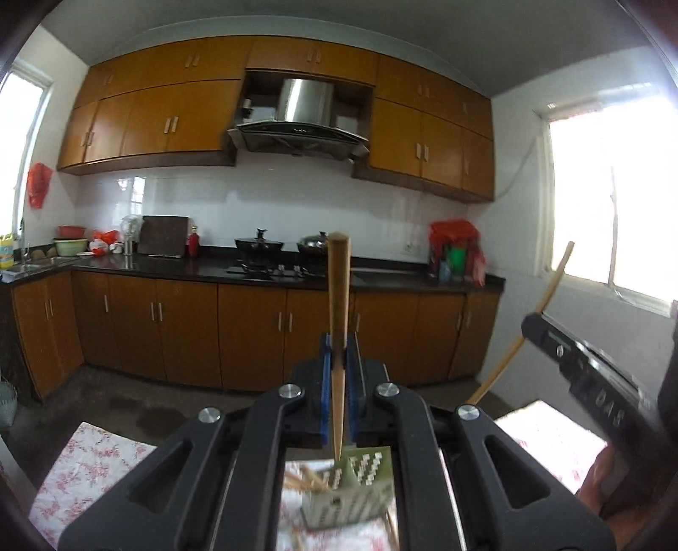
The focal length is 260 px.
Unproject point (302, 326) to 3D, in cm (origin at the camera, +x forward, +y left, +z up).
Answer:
(141.5, 19.1, -27.3)

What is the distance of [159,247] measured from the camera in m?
1.585

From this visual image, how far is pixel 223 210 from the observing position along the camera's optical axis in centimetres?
173.7

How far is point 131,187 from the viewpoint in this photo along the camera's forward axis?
1.526 m

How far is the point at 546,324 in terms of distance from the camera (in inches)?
4.83

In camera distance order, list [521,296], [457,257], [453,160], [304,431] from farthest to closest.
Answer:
[457,257] > [453,160] > [521,296] > [304,431]

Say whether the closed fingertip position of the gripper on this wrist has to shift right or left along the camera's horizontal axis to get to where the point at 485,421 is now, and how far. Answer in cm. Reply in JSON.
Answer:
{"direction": "right", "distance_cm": 4.4}

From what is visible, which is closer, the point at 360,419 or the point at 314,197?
the point at 360,419

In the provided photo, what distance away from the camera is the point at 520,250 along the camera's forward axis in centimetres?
154.1

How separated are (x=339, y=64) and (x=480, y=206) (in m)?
1.619

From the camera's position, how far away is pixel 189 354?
130.0 cm

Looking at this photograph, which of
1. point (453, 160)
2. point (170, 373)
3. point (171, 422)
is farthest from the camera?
point (453, 160)

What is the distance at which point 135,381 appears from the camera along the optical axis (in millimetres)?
1240

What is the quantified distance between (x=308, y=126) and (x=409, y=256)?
1296 mm

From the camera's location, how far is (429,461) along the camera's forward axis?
0.159 feet

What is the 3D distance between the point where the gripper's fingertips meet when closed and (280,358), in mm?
1400

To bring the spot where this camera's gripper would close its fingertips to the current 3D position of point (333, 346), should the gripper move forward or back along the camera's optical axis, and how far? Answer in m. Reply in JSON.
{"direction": "back", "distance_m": 0.022}

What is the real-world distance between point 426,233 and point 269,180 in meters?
1.335

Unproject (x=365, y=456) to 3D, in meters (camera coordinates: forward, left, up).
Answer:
(0.289, -0.039, -0.242)

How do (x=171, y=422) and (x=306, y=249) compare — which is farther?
(x=306, y=249)

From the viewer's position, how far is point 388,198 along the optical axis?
6.535ft

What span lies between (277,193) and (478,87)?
205.1cm

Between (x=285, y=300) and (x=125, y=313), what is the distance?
1.017 m

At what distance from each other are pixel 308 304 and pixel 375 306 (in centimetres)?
38.6

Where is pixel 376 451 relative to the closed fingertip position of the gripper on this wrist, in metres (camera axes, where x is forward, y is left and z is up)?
(0.162, -0.053, -0.200)

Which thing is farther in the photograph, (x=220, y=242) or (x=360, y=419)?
(x=220, y=242)

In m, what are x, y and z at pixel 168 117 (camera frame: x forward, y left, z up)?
(1.188, 1.092, 1.033)
